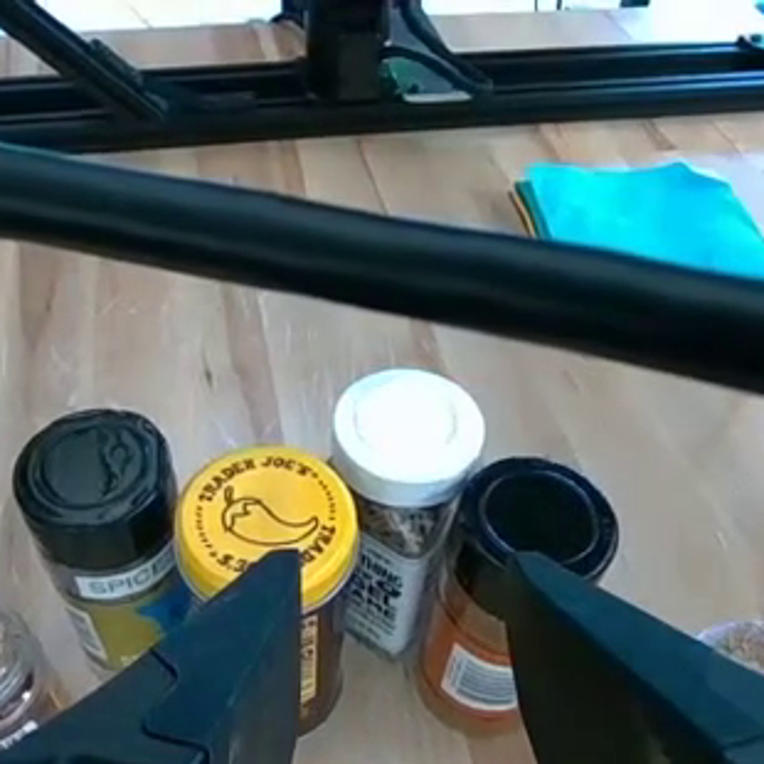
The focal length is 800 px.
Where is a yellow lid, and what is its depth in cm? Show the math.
Location: (264, 501)
Opposite edges: (179, 513), (357, 538)
Span in pixels = √((357 - 179)² + (538 - 513)²) = 180 px
True span ≈ 4.7 cm
Distance = focal length × true span / span in pixels = 800 × 4.7 / 180 = 20.9 cm
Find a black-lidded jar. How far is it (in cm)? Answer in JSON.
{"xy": [97, 476], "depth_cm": 22.2}
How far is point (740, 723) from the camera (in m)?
0.06
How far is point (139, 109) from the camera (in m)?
0.51
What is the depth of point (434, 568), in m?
0.25
